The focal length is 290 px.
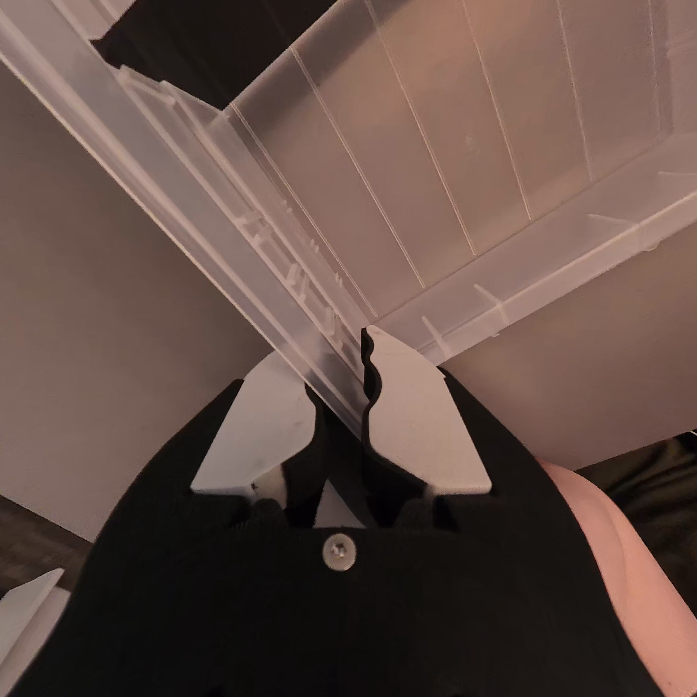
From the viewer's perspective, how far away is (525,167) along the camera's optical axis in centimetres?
15.4

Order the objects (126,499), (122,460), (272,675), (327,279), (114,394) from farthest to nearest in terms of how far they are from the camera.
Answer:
(122,460) → (114,394) → (327,279) → (126,499) → (272,675)

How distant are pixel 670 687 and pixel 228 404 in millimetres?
356

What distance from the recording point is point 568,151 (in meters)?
0.152

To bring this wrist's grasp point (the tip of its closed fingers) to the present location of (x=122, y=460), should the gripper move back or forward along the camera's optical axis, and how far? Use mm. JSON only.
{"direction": "forward", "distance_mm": 90}

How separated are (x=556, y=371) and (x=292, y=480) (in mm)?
231

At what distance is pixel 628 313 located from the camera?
202mm

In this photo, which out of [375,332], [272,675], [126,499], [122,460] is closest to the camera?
[272,675]

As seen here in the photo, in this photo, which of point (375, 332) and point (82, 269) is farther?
point (82, 269)

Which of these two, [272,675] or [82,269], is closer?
[272,675]

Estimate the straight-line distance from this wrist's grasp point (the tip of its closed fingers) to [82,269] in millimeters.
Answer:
152

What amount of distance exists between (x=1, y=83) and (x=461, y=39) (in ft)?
0.650

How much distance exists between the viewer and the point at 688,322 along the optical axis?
20.9 centimetres

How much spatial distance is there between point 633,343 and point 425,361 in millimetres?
215

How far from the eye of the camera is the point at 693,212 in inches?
4.89

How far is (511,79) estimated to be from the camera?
0.135 m

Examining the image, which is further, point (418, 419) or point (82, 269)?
point (82, 269)

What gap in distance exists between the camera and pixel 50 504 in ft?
0.829

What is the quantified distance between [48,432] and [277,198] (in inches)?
9.46

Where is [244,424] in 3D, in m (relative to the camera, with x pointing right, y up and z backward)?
(-0.028, -0.020, -0.079)

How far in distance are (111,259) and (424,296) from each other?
17.9cm

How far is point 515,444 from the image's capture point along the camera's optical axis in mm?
73

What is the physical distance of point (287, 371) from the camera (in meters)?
0.098

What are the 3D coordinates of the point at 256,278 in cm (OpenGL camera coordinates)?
(-2.6, 2.0, -8.3)

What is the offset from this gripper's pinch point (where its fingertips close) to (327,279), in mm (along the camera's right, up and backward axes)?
(-10, 27, -10)

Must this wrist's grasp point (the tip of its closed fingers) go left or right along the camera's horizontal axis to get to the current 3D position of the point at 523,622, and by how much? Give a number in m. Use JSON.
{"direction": "right", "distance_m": 0.026}

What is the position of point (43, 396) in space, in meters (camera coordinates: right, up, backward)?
(-0.208, -0.033, -0.200)
